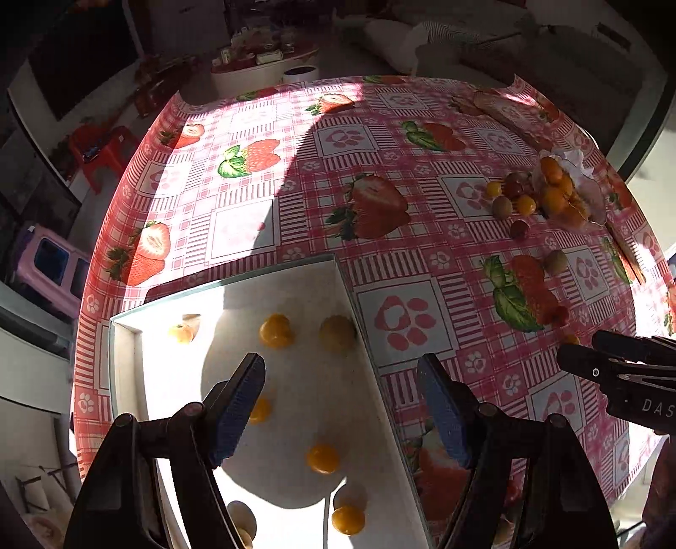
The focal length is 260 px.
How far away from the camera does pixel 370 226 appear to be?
0.772ft

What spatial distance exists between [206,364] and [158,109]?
9.994ft

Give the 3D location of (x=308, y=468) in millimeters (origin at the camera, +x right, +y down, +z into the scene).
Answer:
(-22, 125, 150)

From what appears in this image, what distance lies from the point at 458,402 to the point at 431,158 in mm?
297

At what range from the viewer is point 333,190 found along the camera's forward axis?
259mm

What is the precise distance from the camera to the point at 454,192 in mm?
256

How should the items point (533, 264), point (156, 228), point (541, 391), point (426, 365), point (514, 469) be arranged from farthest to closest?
point (156, 228) → point (533, 264) → point (541, 391) → point (514, 469) → point (426, 365)

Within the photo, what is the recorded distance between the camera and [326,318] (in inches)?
7.15

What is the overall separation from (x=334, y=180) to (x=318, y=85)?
30.5 centimetres

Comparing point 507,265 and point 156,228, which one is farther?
point 156,228

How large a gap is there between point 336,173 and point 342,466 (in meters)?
0.278

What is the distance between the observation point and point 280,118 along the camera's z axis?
333 mm

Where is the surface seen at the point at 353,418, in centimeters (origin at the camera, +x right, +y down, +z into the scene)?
(0.9, 9.0, 16.5)

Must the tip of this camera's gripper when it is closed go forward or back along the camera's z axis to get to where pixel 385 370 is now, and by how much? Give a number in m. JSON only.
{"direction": "forward", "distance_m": 0.052}

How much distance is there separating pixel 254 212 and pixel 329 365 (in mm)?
170

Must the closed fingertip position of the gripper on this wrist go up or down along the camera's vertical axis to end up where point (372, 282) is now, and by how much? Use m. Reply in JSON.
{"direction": "up", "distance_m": 0.039}

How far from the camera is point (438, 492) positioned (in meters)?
0.139

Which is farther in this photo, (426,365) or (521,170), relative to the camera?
(521,170)

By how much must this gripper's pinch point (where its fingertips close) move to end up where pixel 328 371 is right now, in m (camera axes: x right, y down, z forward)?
(-0.008, 0.025, 0.049)

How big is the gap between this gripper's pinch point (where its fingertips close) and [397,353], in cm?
7.2

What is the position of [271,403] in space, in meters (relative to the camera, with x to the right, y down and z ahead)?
(-0.049, 0.083, 0.170)

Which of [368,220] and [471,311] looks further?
[368,220]

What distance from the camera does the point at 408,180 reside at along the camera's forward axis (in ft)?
0.865

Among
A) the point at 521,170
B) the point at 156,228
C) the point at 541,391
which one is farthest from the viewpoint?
the point at 521,170

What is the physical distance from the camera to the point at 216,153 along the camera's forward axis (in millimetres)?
304

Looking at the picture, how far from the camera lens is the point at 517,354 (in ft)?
0.591

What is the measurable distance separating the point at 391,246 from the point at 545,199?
0.699ft
